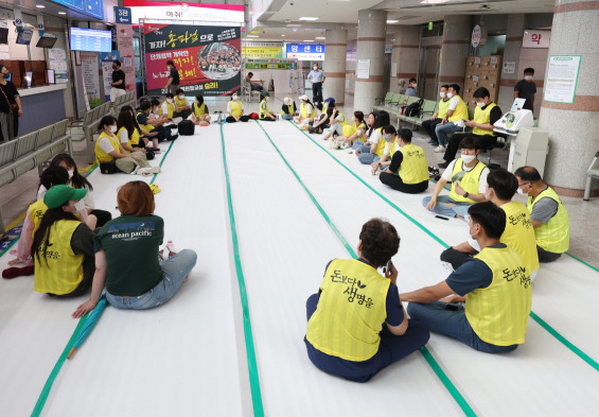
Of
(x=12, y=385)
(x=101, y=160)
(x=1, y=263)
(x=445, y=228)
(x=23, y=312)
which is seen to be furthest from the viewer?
(x=101, y=160)

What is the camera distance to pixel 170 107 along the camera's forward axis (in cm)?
1193

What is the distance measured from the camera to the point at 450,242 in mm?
4895

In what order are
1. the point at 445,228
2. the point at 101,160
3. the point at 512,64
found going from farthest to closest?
the point at 512,64
the point at 101,160
the point at 445,228

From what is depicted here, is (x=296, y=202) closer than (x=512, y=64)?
Yes

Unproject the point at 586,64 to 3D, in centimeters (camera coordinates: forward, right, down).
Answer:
(641, 381, -191)

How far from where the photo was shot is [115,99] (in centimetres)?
1299

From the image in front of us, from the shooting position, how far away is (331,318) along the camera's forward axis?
2.59m

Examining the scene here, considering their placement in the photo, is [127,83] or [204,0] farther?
[204,0]

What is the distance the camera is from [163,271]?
141 inches

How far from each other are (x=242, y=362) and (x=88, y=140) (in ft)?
20.4

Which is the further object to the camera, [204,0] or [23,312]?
[204,0]

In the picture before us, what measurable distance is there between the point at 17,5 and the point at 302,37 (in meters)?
17.8

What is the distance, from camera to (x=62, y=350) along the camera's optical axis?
2985 mm

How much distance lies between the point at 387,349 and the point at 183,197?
392 cm

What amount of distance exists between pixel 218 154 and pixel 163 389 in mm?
6474

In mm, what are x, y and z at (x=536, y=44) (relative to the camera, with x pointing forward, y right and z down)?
(13201, 6502, -4504)

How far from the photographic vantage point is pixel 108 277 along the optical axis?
10.8 feet

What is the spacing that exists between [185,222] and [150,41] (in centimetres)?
1386

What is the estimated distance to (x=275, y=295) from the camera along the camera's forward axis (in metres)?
3.74

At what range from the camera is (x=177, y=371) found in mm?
2809

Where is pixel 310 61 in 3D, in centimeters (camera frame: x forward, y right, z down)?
(2892, 64, -894)

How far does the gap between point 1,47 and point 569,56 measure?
11734 millimetres
